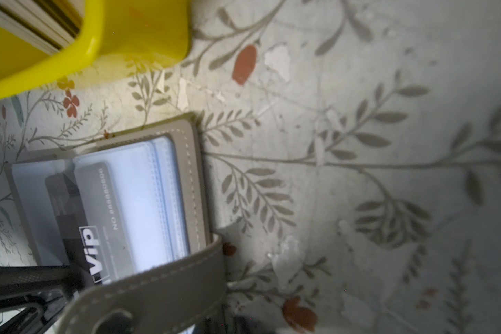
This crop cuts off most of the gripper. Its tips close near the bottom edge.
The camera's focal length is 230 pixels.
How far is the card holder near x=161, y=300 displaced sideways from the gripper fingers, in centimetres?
left: 1.6 cm

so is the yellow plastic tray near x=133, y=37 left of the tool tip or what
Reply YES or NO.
YES

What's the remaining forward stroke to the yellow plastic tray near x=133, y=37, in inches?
0.2 in

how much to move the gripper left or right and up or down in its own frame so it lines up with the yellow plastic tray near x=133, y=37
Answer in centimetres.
left: 2.0 cm, then up: 9.5 cm

